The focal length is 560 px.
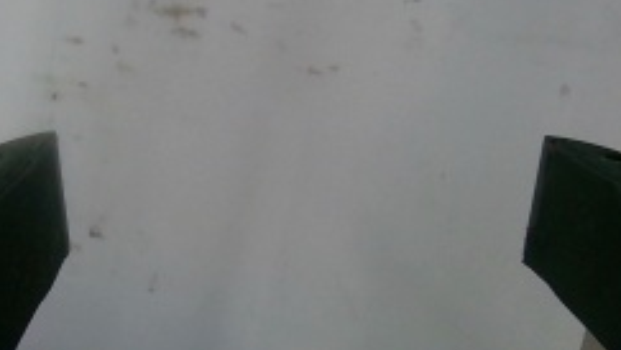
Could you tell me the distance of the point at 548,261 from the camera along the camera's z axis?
9.4 centimetres

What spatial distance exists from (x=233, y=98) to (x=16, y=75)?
0.382ft

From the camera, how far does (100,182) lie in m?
0.281

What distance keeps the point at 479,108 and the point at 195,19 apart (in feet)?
0.483

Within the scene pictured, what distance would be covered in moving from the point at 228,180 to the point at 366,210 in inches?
2.81

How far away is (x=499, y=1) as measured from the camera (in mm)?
275

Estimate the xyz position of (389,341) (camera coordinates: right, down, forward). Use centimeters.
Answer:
(3.9, 8.4, 30.0)

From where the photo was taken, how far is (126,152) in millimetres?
279

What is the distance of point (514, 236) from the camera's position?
296 millimetres

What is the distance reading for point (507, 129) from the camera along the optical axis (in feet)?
0.938

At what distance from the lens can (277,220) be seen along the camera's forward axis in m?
0.287

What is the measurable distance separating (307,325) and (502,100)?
0.491 feet

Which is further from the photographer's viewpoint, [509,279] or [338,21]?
[509,279]

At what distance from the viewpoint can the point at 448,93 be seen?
28.0 centimetres

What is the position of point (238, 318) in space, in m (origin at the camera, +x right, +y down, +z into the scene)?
(-0.038, 0.074, 0.295)

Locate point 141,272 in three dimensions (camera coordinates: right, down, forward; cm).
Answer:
(-9.0, 5.1, 29.0)

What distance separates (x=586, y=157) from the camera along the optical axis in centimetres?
8.6

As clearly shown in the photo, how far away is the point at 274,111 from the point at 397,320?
0.124 meters

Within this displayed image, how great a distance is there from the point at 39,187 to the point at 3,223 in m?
0.012

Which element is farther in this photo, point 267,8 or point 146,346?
point 146,346

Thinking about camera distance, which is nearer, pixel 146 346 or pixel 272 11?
pixel 272 11
